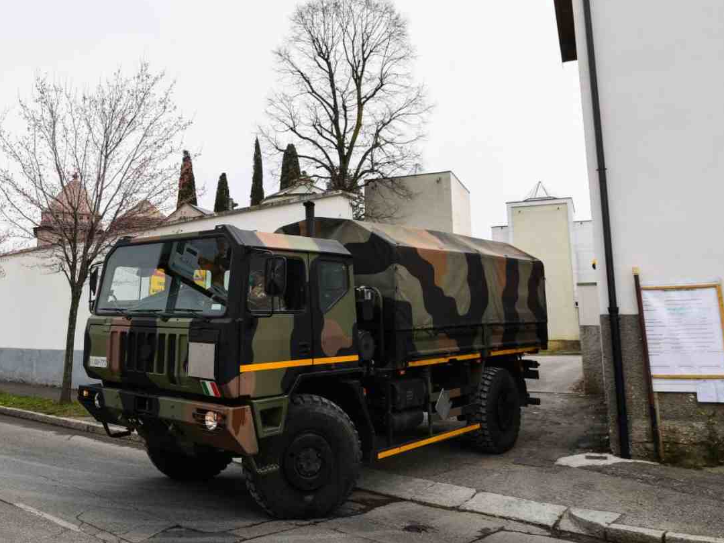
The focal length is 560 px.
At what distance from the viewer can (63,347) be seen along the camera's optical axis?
14399 mm

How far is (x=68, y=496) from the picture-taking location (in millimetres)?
5449

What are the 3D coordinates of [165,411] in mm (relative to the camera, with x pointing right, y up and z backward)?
(-1705, -1216, -4785)

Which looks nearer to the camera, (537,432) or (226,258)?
(226,258)

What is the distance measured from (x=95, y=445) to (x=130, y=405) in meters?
3.85

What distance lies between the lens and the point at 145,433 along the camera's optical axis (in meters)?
5.23

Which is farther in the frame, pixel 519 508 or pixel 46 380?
pixel 46 380

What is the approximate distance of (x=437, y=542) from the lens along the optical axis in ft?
15.1

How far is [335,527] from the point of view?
4849 millimetres

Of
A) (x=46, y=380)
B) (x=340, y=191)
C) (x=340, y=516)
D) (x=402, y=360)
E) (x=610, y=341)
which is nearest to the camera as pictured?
(x=340, y=516)

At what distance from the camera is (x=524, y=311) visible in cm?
879

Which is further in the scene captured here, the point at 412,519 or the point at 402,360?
the point at 402,360

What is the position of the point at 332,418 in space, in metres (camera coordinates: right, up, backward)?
(-0.27, -1.36, -5.15)

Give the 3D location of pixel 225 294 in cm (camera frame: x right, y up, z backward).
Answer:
(-119, -20, -480)

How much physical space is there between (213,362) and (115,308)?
1669 millimetres

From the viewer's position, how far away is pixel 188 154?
11419mm

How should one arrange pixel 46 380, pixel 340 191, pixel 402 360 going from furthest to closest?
1. pixel 46 380
2. pixel 340 191
3. pixel 402 360

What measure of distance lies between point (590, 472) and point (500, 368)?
189cm

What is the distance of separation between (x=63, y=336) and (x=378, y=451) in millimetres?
11704

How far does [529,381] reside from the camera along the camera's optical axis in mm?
15287

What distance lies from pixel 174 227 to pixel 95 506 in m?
8.32

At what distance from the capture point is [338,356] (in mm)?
5479

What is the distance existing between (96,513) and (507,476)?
439 cm
